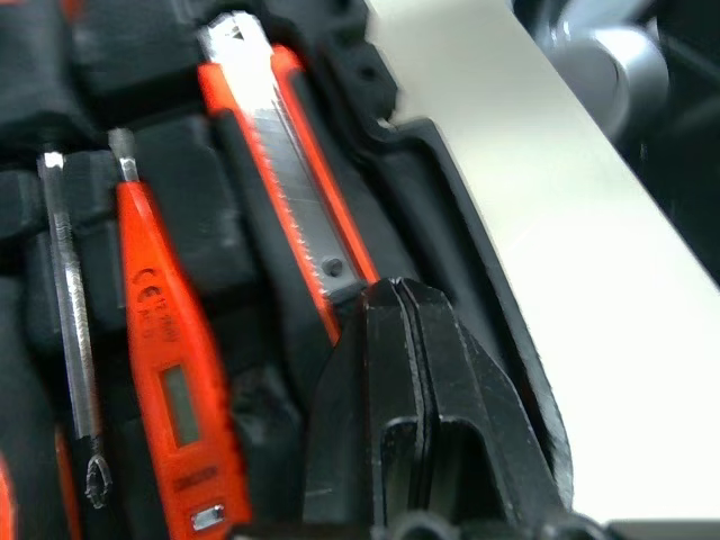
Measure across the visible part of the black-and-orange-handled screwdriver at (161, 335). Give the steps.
Actual size ≈ 1.7 cm
Opposite edges: (130, 343), (209, 325)
Size in pixels = sqrt((209 - 130)^2 + (343 - 325)^2) = 81 px
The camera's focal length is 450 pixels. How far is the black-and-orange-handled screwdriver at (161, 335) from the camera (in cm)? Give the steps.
Depth = focal length * actual size / size in pixels = 450 * 1.7 / 81 = 9.4 cm
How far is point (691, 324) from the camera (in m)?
0.12
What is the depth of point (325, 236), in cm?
11.1
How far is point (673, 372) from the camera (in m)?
0.11
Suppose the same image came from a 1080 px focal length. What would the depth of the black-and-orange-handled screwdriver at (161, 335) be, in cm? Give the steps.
Depth = focal length * actual size / size in pixels = 1080 * 1.7 / 81 = 22.7 cm
